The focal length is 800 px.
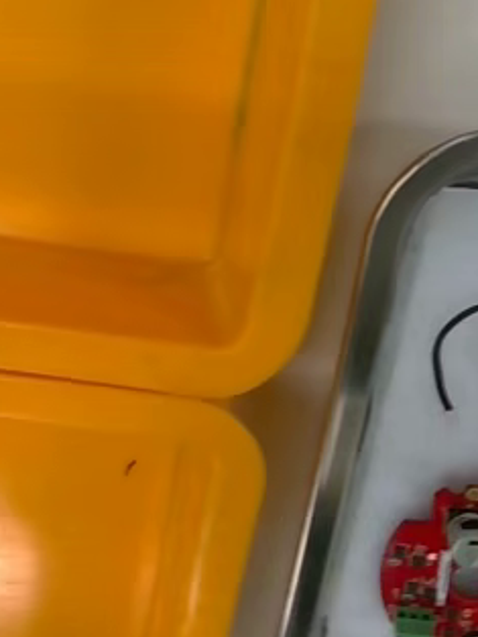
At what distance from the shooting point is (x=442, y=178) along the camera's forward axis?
0.252 m

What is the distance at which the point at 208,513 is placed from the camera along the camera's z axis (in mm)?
247

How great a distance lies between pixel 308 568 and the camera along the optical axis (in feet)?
1.026

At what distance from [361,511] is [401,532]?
1.8 cm

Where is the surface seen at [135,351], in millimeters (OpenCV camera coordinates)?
(-29, 9, 223)

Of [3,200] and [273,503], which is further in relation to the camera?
[273,503]

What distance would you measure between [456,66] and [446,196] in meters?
0.041

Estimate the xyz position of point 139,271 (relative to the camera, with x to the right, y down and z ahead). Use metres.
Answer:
(-0.034, -0.016, 0.271)

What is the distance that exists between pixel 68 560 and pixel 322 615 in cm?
11.1

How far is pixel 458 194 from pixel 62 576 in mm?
216

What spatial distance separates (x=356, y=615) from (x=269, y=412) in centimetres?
10.6

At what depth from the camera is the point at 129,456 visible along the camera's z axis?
309 mm

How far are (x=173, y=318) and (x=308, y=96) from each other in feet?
0.246

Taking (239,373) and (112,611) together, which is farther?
(112,611)

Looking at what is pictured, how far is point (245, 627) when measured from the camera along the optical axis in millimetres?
344

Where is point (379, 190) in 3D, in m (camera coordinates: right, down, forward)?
(0.047, -0.043, 0.283)

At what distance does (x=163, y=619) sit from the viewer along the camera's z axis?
0.319 meters

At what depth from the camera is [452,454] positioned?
317 millimetres

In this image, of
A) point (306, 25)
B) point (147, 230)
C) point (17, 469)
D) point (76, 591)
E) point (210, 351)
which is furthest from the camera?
point (76, 591)

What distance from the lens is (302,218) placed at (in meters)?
0.214

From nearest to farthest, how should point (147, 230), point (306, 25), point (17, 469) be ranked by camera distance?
point (306, 25) < point (147, 230) < point (17, 469)

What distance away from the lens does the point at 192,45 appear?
0.849 ft

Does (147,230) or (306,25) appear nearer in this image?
(306,25)
